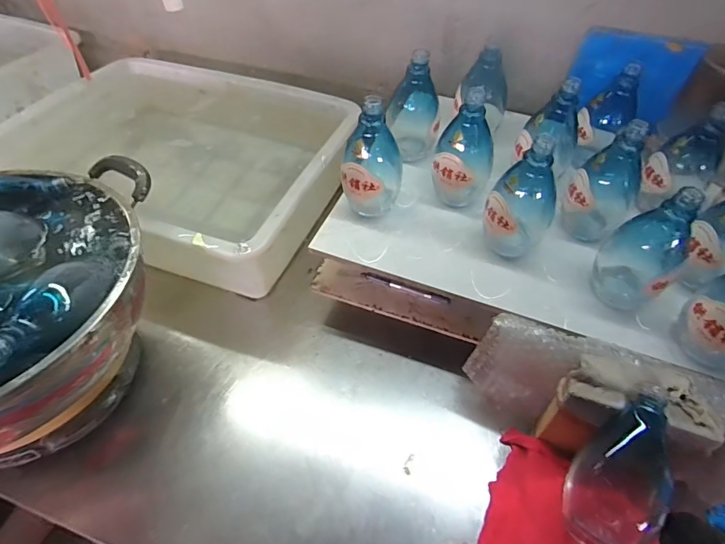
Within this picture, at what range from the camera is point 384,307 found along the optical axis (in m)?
0.540

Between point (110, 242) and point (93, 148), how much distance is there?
0.397 metres

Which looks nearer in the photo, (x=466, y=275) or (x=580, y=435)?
(x=580, y=435)

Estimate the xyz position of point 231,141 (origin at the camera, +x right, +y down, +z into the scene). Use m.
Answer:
(-0.236, -0.237, 0.775)

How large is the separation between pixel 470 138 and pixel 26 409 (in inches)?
19.80

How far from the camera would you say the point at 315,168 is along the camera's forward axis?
596mm

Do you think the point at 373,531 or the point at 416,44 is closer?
the point at 373,531

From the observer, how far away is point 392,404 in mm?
516

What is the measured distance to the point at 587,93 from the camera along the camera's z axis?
0.620 metres

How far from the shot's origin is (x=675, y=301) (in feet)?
1.551

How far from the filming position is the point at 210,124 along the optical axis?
0.774 m

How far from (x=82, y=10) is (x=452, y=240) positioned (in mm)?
920

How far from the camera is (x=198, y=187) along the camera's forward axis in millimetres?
706

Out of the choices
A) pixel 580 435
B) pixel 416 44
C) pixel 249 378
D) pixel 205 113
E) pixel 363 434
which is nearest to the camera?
pixel 580 435

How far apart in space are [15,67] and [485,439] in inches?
42.36

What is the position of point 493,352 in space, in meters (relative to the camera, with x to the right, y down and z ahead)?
(0.144, 0.088, 0.456)

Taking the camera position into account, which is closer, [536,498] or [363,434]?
[536,498]

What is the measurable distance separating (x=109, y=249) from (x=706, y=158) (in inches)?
26.89

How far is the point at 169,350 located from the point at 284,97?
461 mm

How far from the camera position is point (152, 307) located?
62.3cm

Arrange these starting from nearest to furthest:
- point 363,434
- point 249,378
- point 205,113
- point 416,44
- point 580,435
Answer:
point 580,435 → point 363,434 → point 249,378 → point 416,44 → point 205,113

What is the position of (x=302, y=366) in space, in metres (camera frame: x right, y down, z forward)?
(-0.078, 0.123, 0.554)

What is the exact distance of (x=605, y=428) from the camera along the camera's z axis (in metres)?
0.371
